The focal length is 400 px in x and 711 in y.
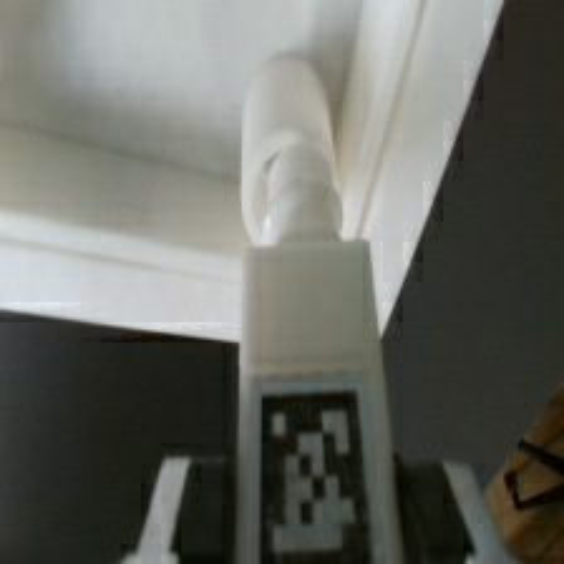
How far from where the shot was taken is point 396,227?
14.2cm

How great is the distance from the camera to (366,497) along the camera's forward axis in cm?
7.2

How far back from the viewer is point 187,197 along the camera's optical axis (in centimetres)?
15.0

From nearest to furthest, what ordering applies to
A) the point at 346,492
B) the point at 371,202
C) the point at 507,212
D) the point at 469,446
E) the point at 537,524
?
1. the point at 346,492
2. the point at 371,202
3. the point at 507,212
4. the point at 469,446
5. the point at 537,524

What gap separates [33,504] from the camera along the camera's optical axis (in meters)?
0.268

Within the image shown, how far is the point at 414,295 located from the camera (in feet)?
0.660

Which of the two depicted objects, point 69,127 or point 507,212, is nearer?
point 69,127

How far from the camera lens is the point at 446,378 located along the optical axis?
235mm

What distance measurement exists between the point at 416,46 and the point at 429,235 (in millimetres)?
81

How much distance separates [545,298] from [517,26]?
0.335ft

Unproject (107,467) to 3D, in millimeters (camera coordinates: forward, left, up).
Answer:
(253, 113, -67)

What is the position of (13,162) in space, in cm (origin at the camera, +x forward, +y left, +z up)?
(13.8, 9.4, 2.2)

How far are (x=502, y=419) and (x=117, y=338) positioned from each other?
235 millimetres

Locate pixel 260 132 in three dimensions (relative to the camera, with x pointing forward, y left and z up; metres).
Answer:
(0.126, 0.008, 0.026)

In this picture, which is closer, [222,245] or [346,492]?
[346,492]

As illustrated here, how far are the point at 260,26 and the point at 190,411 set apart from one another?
0.468 feet

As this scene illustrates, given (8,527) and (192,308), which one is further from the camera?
(8,527)

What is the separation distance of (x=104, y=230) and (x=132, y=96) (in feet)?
0.094

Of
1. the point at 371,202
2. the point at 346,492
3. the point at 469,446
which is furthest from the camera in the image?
the point at 469,446

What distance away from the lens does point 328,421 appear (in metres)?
0.075

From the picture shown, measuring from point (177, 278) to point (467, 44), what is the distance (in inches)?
4.09

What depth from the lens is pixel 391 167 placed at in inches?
5.14

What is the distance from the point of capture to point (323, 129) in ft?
0.423
